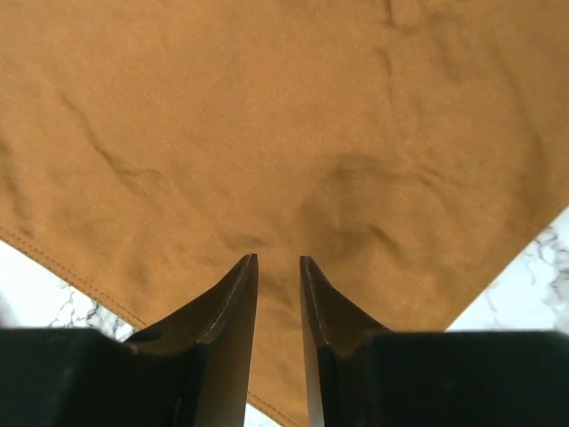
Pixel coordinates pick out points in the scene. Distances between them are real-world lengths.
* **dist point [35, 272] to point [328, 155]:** 7.1 inches
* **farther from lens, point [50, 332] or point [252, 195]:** Point [252, 195]
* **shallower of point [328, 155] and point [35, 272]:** Point [328, 155]
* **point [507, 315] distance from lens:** 7.6 inches
